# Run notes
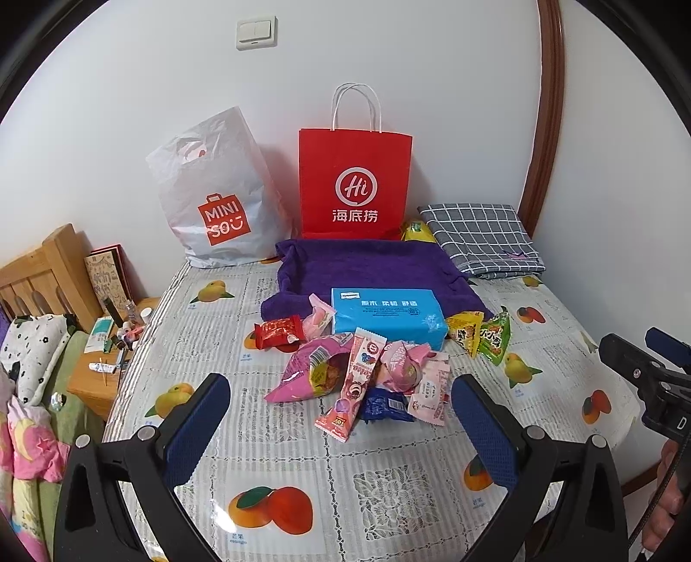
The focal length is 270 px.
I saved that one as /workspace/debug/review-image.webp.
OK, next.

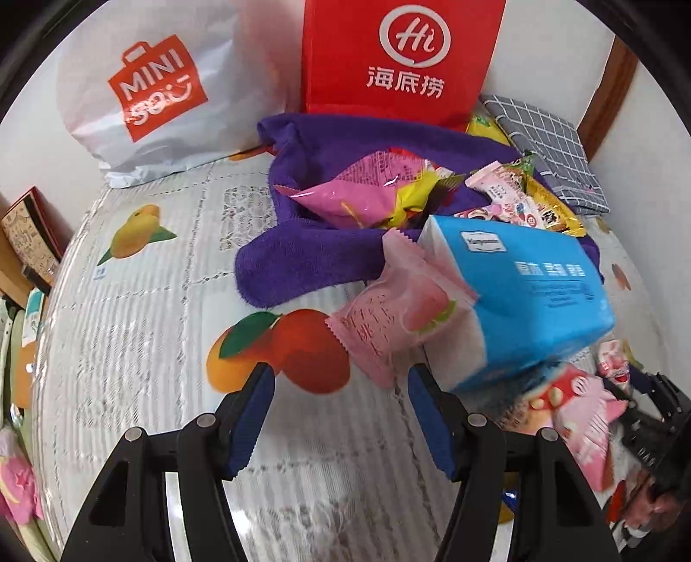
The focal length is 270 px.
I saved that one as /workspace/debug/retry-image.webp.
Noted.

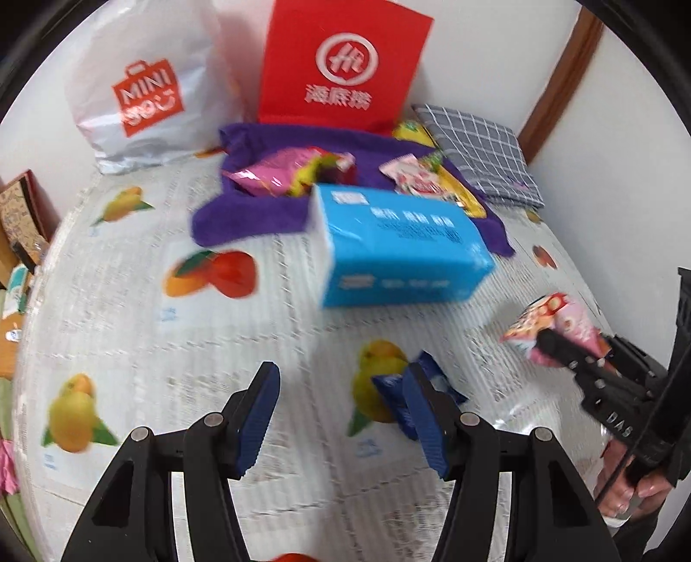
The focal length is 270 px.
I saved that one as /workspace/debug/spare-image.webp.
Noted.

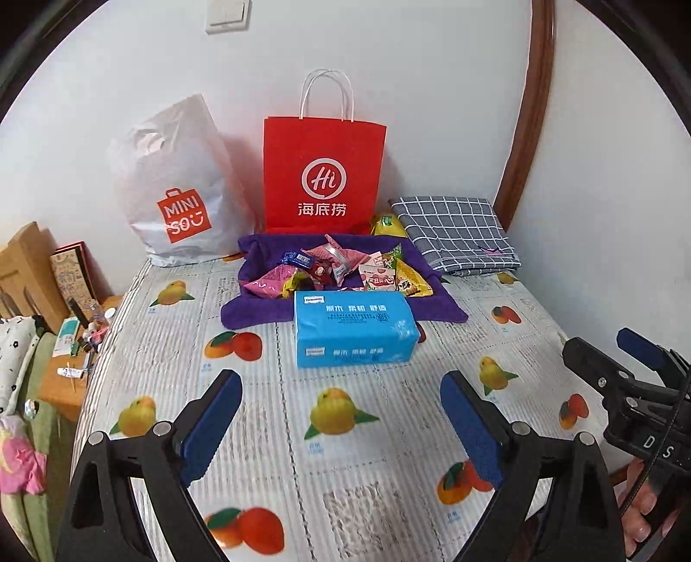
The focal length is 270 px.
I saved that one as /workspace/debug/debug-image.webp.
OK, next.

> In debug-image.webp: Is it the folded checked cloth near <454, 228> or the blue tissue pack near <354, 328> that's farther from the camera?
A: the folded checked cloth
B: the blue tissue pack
A
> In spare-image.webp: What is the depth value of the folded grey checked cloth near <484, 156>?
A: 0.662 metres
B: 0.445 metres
B
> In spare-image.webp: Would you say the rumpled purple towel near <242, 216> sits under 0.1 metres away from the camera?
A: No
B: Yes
A
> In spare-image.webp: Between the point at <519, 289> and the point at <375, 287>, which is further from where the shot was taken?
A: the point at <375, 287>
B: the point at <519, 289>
B
